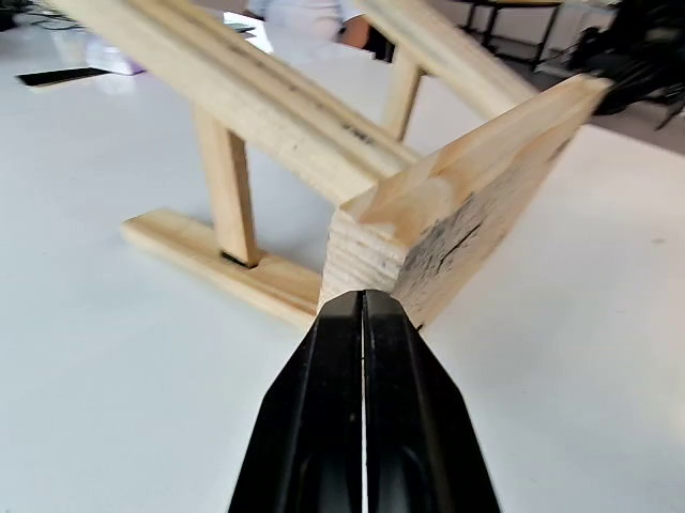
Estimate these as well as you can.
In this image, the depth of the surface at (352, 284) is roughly 4.3in.
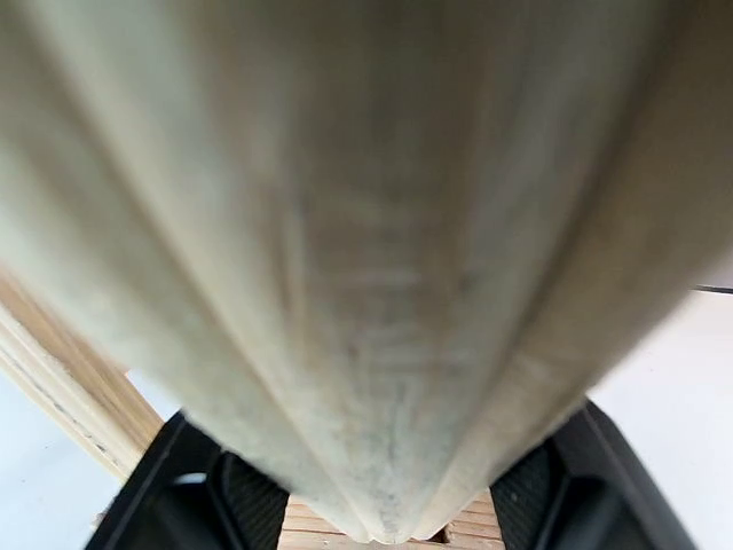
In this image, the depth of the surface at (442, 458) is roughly 2.4in.
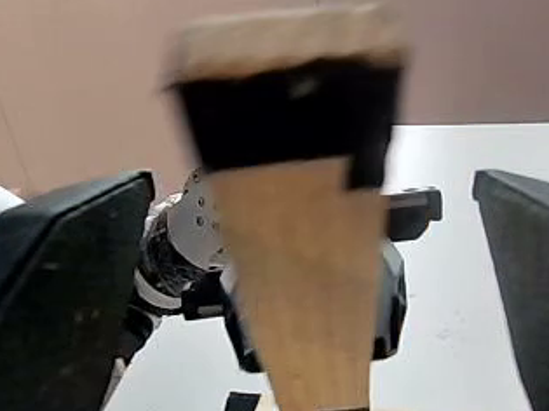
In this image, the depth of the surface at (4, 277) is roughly 2.7in.
